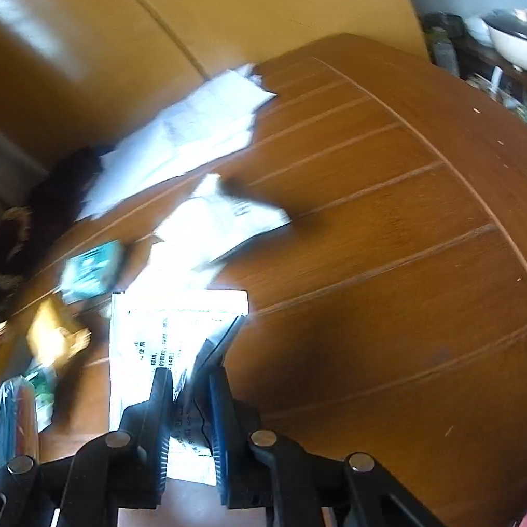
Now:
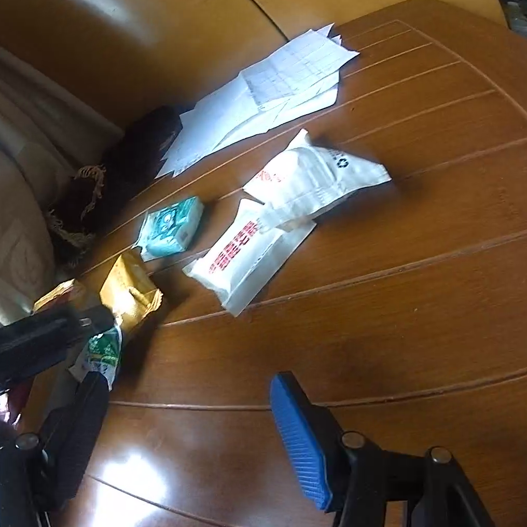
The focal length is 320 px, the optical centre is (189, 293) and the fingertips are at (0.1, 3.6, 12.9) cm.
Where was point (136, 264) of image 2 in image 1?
[61, 308]
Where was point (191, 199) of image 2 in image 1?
[110, 243]
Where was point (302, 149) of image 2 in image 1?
[204, 198]
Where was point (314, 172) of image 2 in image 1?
[215, 221]
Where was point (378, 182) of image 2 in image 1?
[273, 227]
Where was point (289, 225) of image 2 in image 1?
[199, 268]
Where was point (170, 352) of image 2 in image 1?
[97, 389]
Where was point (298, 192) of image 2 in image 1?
[202, 239]
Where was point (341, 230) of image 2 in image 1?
[245, 267]
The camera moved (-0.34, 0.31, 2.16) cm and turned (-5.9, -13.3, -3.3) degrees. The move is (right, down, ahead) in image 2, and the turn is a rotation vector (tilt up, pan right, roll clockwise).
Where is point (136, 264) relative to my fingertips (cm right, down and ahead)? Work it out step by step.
Same point in image 1: (61, 308)
Lens distortion: small
With the camera's turn undone = (61, 308) rotated by (5.9, 13.3, 3.3) degrees = (141, 270)
Disparity in y = 270 − 264 = 6 px, too small to triangulate
Estimated depth ≈ 27.8 cm
Right of the camera = (x − centre x) × depth ÷ focal length = (136 − 189) × 27.8 ÷ 320 = -4.6 cm
Down from the camera = (y − centre y) × depth ÷ focal length = (264 − 293) × 27.8 ÷ 320 = -2.5 cm
Offset = (right, down, depth) − fingertips = (-4.6, -2.5, 27.8) − (0.1, 3.6, 12.9) = (-4.7, -6.1, 14.9) cm
Between the fingers? no
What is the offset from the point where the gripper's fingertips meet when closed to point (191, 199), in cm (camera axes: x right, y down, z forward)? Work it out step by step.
Same point in image 1: (110, 243)
Lens distortion: small
With the camera's turn undone = (110, 243) rotated by (5.9, 13.3, 3.3) degrees = (189, 208)
Disparity in y = 208 − 199 = 9 px, too small to triangulate
Estimated depth ≈ 28.6 cm
Right of the camera ≈ 0.1 cm
Down from the camera ≈ -8.7 cm
Offset = (right, down, depth) − fingertips = (0.1, -8.7, 28.6) − (0.1, 3.6, 12.9) = (0.0, -12.3, 15.7) cm
Between the fingers? no
